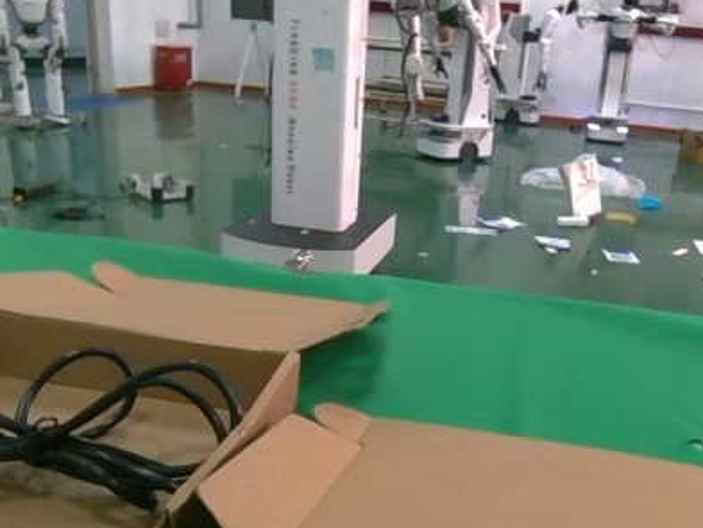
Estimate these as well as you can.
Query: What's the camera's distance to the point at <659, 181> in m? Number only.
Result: 5.30
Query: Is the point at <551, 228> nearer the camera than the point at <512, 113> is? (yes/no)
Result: Yes.
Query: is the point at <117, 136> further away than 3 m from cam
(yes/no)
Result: Yes.
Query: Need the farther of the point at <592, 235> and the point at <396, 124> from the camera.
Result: point at <396, 124>
